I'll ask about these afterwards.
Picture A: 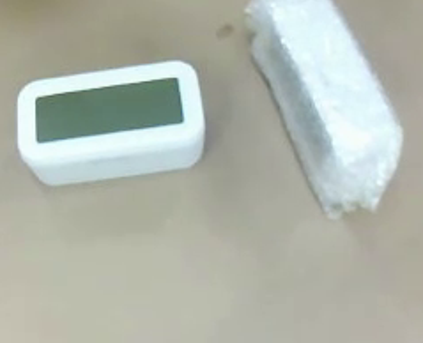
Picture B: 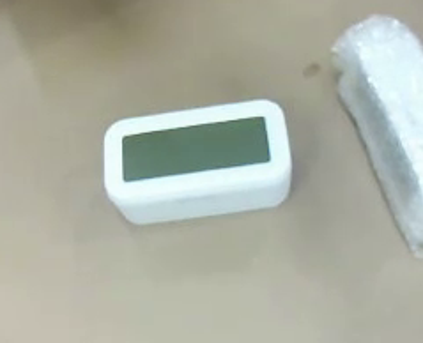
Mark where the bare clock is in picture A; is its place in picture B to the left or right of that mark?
right
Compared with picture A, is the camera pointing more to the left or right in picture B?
left
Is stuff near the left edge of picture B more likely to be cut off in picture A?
yes
